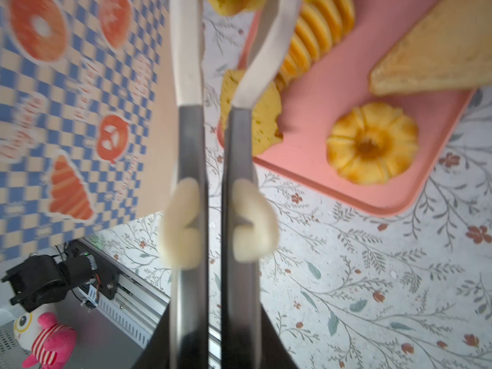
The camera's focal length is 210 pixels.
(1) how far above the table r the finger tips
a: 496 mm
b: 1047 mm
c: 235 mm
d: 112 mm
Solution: c: 235 mm
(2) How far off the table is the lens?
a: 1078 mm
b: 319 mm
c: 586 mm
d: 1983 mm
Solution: b: 319 mm
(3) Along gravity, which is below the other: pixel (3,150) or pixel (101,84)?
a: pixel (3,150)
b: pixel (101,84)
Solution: b: pixel (101,84)
